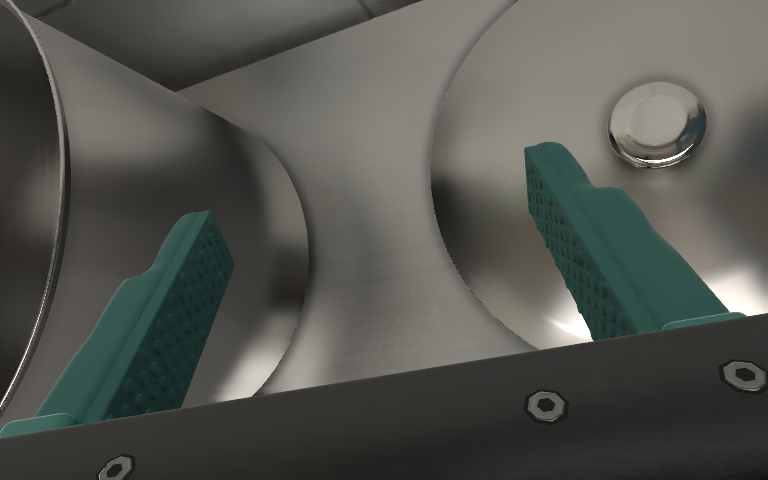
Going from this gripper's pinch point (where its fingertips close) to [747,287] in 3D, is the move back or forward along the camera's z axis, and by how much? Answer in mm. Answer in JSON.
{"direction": "forward", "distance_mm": 98}

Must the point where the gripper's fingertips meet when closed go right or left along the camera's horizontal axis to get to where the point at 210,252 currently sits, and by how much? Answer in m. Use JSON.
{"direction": "left", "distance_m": 0.043}

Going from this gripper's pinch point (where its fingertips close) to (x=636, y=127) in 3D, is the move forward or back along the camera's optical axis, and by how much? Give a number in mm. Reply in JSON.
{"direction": "forward", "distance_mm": 93}

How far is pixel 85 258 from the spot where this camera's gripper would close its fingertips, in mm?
122

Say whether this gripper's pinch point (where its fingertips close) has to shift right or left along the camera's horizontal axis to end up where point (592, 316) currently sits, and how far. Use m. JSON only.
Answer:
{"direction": "right", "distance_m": 0.044}

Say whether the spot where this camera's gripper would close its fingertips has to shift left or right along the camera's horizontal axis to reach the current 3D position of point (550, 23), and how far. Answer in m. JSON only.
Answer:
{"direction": "right", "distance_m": 0.099}

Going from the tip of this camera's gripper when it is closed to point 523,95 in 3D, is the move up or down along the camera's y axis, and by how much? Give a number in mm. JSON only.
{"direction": "up", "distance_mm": 72}

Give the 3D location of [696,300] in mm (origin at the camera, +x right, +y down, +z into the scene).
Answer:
(49, 9, 83)

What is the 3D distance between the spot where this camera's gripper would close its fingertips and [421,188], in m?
0.196

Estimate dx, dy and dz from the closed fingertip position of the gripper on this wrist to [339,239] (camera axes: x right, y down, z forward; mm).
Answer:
(-26, 8, 210)

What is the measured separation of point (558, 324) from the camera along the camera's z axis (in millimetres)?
285

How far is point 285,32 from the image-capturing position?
412mm

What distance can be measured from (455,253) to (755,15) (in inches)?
7.56

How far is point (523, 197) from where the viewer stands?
0.955ft

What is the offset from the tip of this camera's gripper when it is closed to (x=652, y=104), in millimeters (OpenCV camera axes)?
(127, -53, 91)

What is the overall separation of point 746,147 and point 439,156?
0.516ft

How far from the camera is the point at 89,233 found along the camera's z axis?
0.671 feet

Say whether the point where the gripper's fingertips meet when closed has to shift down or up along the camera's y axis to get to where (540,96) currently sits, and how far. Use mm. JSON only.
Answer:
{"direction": "up", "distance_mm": 70}

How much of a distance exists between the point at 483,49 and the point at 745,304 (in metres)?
0.198

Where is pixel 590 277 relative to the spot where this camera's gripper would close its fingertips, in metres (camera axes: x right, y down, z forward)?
(0.043, 0.016, -0.051)
